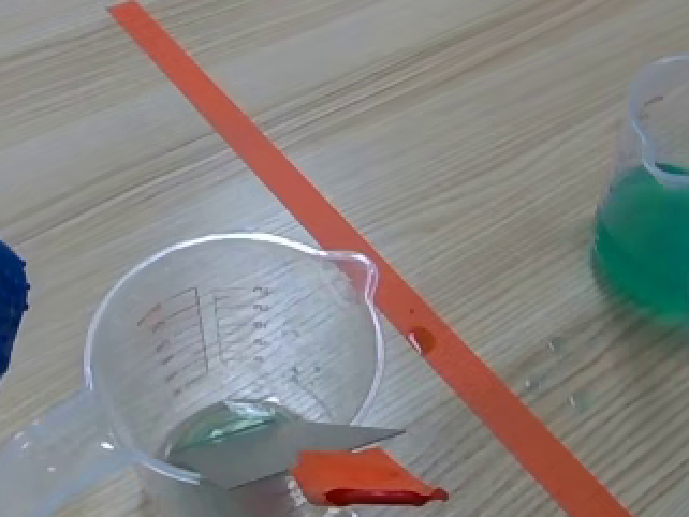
Q1. How far into the scene is the spot at (207, 438), counting from the camera?
A1. ~31.8 centimeters.

Q2. How far from the camera would you say the spot at (664, 442) is?
A2. ~34.4 centimeters.

Q3. Which is farther from the spot the photo was taken from, the spot at (174, 116) or the spot at (46, 397)?
A3. The spot at (174, 116).

